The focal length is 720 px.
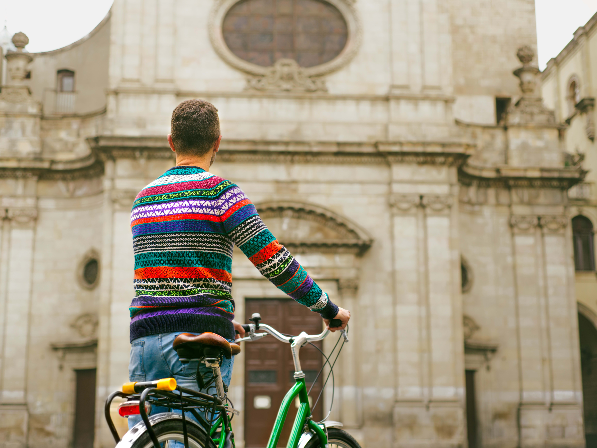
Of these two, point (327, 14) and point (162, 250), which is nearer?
point (162, 250)

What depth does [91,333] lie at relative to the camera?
771 inches

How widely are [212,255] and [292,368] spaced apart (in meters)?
15.1

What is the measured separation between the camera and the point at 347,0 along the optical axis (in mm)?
20250

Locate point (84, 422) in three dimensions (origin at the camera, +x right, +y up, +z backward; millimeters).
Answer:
(-5786, -5355, -19547)

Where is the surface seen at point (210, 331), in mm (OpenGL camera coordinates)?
(-440, -539, -3629)

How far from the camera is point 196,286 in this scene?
3643mm

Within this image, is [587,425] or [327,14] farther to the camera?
[587,425]

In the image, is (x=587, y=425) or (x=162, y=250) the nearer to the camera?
(x=162, y=250)

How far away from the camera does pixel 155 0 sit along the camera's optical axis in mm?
19594

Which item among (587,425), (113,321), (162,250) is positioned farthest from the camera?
(587,425)

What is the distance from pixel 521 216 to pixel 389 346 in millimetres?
5940

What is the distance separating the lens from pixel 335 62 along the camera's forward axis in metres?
19.8

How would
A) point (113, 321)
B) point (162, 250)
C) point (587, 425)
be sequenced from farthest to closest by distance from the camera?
point (587, 425)
point (113, 321)
point (162, 250)

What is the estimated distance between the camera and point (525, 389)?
792 inches

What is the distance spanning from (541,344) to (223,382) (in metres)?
18.4

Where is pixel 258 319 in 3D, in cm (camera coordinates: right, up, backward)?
(-25, -59, -452)

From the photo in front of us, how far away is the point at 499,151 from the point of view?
70.6 feet

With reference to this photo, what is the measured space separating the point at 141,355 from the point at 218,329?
1.33 feet

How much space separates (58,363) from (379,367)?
28.3 feet

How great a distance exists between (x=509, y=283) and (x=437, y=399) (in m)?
4.72

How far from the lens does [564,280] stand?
20719 mm

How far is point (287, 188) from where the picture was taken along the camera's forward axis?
62.2 feet
